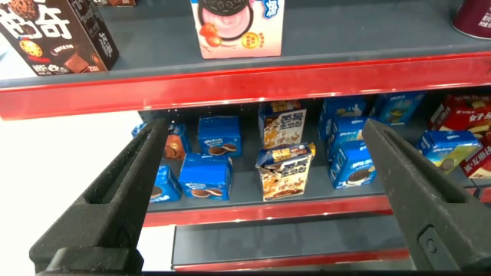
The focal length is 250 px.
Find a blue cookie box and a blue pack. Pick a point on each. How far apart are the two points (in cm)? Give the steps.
Blue cookie box: pixel (219, 129), depth: about 64.0 cm
Blue pack: pixel (205, 177), depth: about 55.6 cm
Gap across the image: about 11.3 cm
Depth gap = 64.0 - 55.6 = 8.4 cm
Straight-line distance = sqrt(gap across the image^2 + depth gap^2) = sqrt(11.3^2 + 8.4^2) = 14.1 cm
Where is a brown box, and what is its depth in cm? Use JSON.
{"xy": [55, 31], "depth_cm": 24.8}
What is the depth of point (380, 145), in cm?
11.1
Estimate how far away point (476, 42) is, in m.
0.30
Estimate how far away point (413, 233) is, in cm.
8.8
